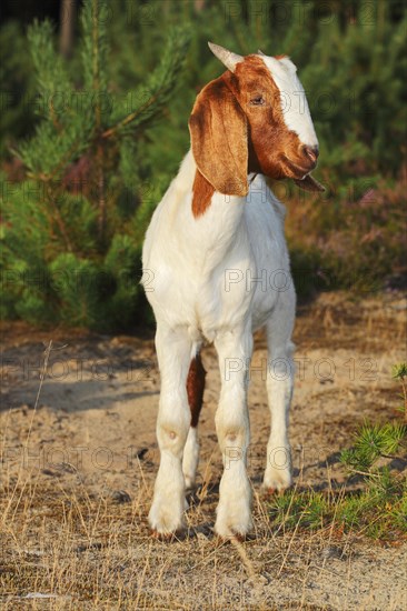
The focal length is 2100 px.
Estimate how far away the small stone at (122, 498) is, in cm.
1048.4
